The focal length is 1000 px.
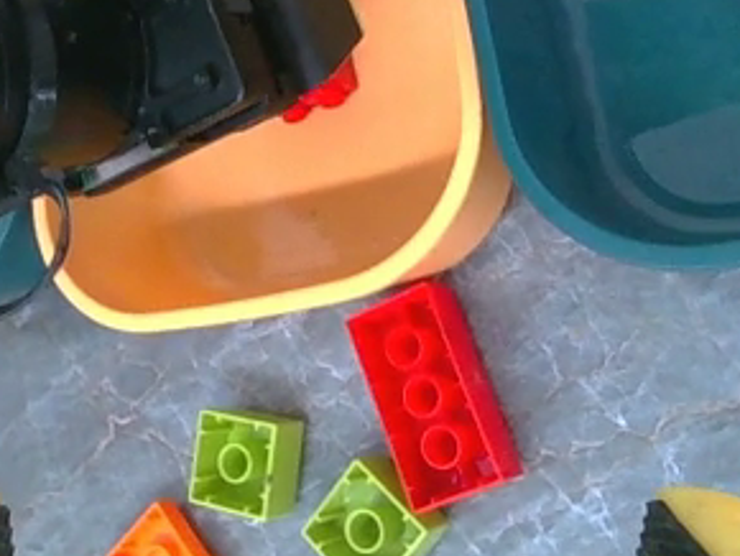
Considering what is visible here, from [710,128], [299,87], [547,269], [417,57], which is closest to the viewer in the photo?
[299,87]

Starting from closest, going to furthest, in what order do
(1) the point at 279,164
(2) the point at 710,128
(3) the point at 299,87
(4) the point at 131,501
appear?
(3) the point at 299,87 → (2) the point at 710,128 → (1) the point at 279,164 → (4) the point at 131,501

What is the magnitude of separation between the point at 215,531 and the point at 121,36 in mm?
204

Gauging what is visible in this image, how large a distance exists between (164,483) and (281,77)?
0.189 m

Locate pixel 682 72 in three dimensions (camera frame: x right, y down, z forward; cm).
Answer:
(9.5, -6.3, 30.3)

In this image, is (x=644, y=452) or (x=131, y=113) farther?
(x=644, y=452)

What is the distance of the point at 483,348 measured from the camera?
329 millimetres

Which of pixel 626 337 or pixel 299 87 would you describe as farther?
pixel 626 337

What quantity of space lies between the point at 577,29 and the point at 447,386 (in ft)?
0.394

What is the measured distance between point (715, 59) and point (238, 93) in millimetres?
153

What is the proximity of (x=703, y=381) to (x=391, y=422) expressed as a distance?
0.093 metres

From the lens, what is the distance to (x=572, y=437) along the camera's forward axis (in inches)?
12.39

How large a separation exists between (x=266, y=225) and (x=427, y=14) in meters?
0.096

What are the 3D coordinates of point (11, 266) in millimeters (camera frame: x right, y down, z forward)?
(-130, -4, 357)

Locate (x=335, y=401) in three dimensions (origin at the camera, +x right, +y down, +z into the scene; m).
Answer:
(-0.012, 0.042, 0.353)

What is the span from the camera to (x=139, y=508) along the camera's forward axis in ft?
1.271

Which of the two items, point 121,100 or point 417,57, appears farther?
point 417,57

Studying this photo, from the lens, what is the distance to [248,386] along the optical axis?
1.211 ft

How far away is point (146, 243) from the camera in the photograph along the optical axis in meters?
0.365

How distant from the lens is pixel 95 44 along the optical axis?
0.223 meters

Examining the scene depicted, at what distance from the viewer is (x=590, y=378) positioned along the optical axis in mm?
313

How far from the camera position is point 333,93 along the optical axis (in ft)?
1.140

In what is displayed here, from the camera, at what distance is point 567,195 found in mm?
262
